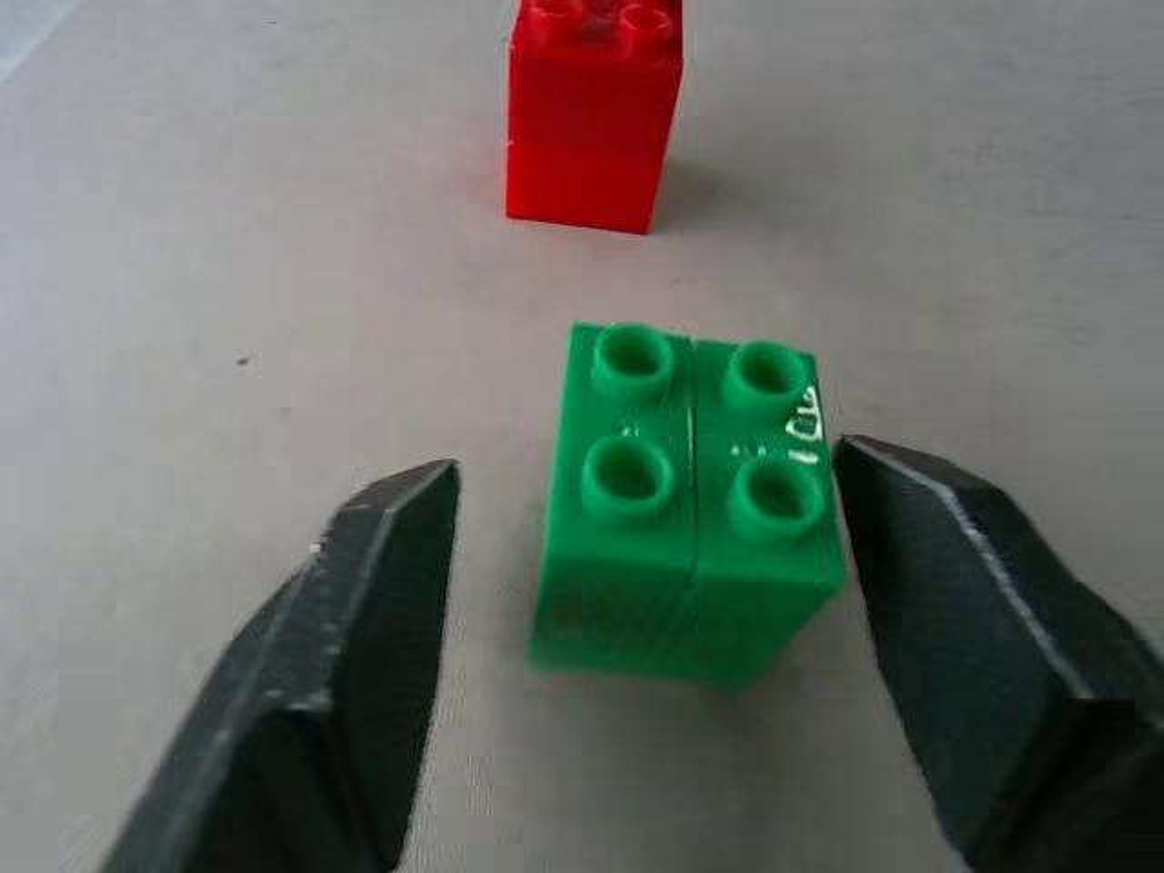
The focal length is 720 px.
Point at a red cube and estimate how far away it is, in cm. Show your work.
Location: (595, 64)
Edges: (510, 112), (672, 116)
Apparent size = √((672 - 510)² + (116 - 112)²) = 162 px
Physical size ≈ 3.0 cm
Distance from the camera = focal length × physical size / apparent size = 720 × 3.0 / 162 = 13.3 cm
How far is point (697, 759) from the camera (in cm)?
9.4
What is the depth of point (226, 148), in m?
0.157
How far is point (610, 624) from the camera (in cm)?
8.8
